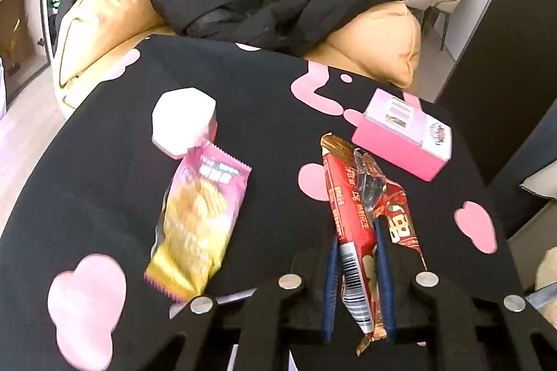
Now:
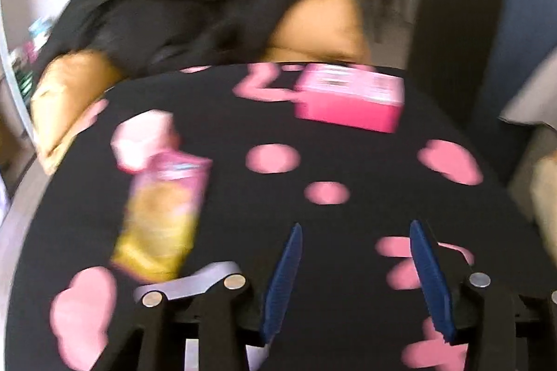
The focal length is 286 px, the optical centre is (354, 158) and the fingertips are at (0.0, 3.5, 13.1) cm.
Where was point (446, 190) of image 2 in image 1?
[468, 255]
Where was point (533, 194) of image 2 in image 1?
[537, 273]
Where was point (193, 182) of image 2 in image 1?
[230, 189]
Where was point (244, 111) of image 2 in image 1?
[295, 116]
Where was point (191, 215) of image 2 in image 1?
[223, 228]
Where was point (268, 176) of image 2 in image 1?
[310, 203]
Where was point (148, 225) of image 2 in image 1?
[179, 230]
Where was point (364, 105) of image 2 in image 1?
[417, 152]
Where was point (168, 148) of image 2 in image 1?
[208, 141]
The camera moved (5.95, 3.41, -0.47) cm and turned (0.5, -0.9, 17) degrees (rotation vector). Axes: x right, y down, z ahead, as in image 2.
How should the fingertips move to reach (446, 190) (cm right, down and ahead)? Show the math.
Same point in image 1: (468, 255)
Lens distortion: too large to triangulate
Depth ≈ 27.9 cm
Right of the camera ≈ 9.3 cm
Down from the camera ≈ 3.2 cm
From the fingertips = (right, down, depth) − fingertips = (9.3, 3.2, 27.9) − (0.0, 3.5, 13.1) = (9.3, -0.3, 14.8) cm
Between the fingers? no
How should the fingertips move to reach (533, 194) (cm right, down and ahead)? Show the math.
Same point in image 1: (537, 273)
Lens distortion: too large to triangulate
Depth ≈ 28.0 cm
Right of the camera ≈ 20.6 cm
Down from the camera ≈ 4.0 cm
From the fingertips = (right, down, depth) − fingertips = (20.6, 4.0, 28.0) − (0.0, 3.5, 13.1) = (20.6, 0.5, 14.9) cm
Between the fingers? no
